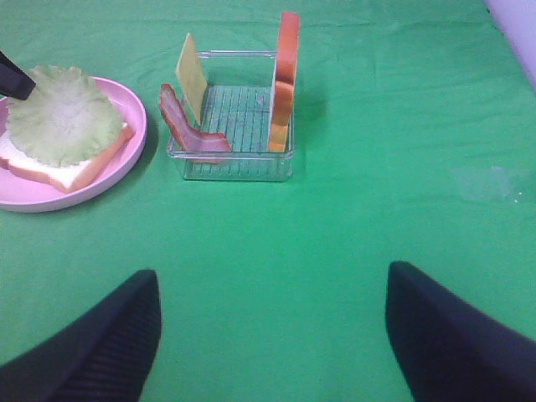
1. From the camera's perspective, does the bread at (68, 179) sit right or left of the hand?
left
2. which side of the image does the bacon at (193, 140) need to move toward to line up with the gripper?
right
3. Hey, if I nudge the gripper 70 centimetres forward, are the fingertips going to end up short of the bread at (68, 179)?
no
